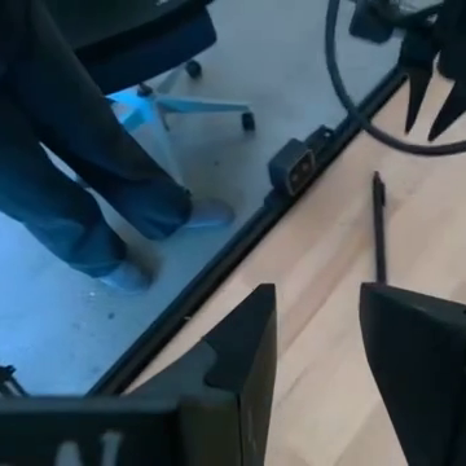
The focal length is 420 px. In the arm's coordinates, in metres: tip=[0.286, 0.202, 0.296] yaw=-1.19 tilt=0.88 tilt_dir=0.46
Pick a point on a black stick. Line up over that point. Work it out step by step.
Black stick: pixel (378, 187)
Going straight down, the gripper lands at: (328, 420)
Offset right in the image ≈ 0.070 m
Offset up in the image ≈ 0.238 m
Image right, in the arm's axes = (cos(yaw), sin(yaw)) = (cos(-1.19), sin(-1.19)) = (0.372, -0.928)
Image up, in the arm's axes = (-sin(yaw), cos(yaw)) = (0.928, 0.372)
Move = offset right × image right + offset up × image up = 0.070 × (0.372, -0.928) + 0.238 × (0.928, 0.372) = (0.247, 0.024) m
Goal = tip + move = (0.286, 0.202) + (0.247, 0.024) = (0.533, 0.226) m
Distance to move = √(0.247² + 0.024²) = 0.248 m
Lined up already (within 0.02 m)? 0.248 ≥ 0.02, so no
